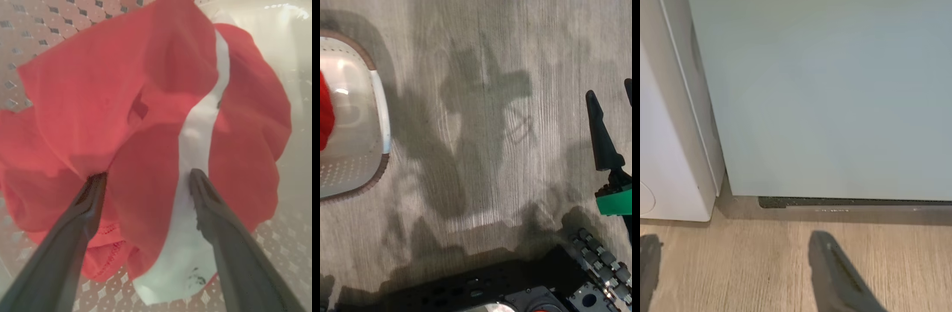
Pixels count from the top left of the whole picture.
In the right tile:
Measured from the camera, the pale teal cabinet @ 925,50 is 250 millimetres away.
The distance from the camera to the point at 741,81 comes out to 265 millimetres.
Between the point at 751,34 and the point at 841,215, the one that lies farther from the camera is the point at 841,215.
In the real scene, the pale teal cabinet @ 925,50 and the point at 841,215 are separated by 265 millimetres, point to point.
In camera coordinates, the point at 750,120 has a depth of 295 millimetres.
The point at 921,300 lies at roughly 405 millimetres from the camera.
The estimated distance from the point at 882,178 to the point at 668,98 is 207 millimetres.
From the lens, the point at 668,98 is about 280 millimetres away.
